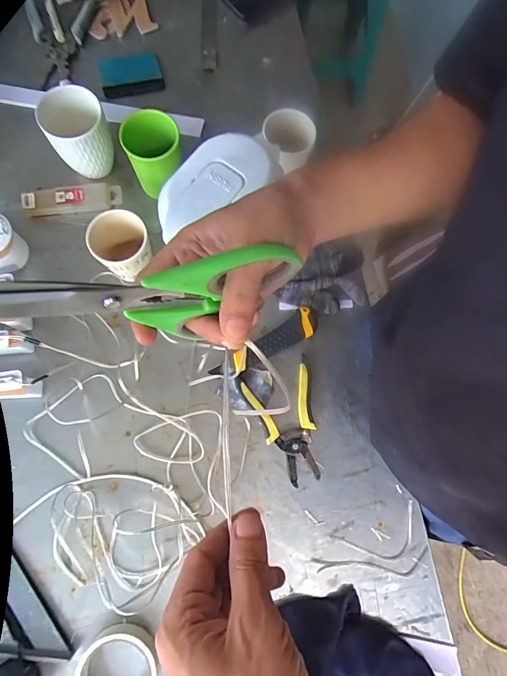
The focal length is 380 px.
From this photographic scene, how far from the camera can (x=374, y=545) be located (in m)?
0.49

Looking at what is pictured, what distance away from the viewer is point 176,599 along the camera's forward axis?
0.682 ft

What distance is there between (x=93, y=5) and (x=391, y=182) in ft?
2.06

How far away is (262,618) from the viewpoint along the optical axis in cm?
19.3

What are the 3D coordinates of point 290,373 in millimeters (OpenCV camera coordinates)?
(52, 51, 534)

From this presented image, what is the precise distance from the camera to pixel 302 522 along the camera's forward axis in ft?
1.63

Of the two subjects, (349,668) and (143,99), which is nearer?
(349,668)

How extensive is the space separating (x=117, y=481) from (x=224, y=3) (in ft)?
2.63

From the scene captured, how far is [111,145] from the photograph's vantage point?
0.51 meters

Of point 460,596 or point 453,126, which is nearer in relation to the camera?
point 453,126

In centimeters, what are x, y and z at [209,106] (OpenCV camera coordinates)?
(-7.8, -41.4, 67.7)

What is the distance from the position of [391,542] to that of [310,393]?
0.22 meters

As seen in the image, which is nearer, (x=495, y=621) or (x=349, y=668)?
(x=349, y=668)

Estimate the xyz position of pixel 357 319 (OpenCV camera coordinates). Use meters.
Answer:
(0.153, -0.027, 0.555)

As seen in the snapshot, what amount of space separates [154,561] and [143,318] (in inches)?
15.47

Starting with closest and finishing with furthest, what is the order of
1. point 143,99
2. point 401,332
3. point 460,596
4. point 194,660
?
point 194,660 → point 401,332 → point 143,99 → point 460,596

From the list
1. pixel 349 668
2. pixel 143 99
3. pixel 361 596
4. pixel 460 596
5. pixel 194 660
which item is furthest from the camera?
pixel 460 596

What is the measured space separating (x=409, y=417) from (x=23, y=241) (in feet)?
1.82

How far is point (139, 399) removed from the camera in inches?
19.75

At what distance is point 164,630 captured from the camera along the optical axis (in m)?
0.19

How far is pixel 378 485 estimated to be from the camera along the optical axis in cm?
50.9

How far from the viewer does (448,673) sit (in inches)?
18.31

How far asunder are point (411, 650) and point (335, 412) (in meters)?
0.30
